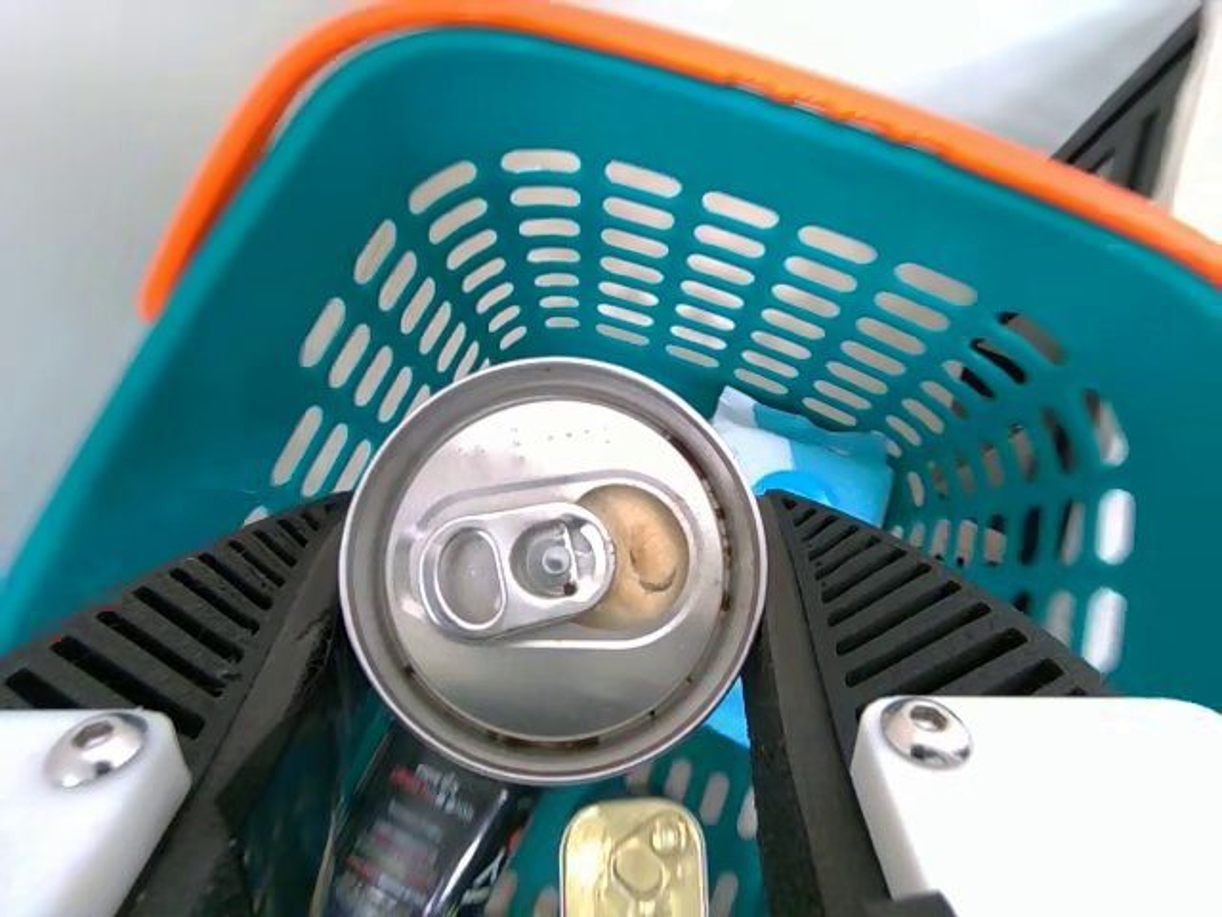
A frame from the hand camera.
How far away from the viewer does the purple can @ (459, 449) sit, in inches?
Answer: Close to 4.2 in.
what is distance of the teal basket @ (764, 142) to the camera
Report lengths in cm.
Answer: 21.6 cm or so.
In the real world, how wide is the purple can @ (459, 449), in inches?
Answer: It's about 2.3 in across.
